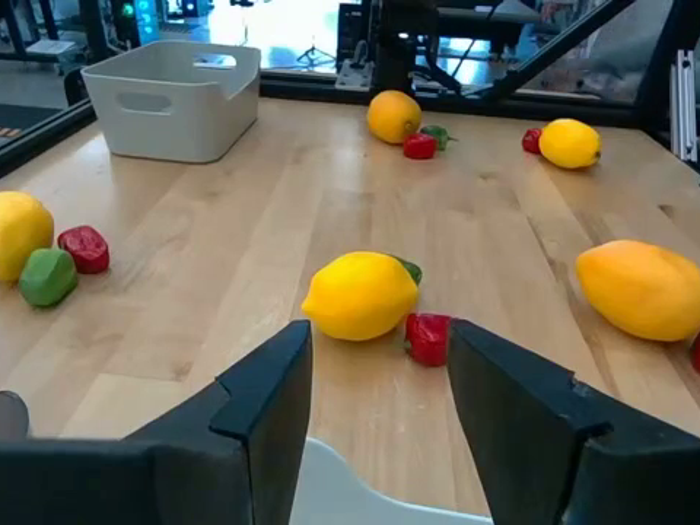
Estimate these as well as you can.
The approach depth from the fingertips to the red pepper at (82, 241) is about 0.211 meters.
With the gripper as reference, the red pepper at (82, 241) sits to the left.
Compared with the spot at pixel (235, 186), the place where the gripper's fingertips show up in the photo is lower.
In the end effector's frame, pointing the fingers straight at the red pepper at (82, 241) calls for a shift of 0.186 meters left and 0.037 meters down.
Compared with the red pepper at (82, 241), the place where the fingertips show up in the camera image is lower.
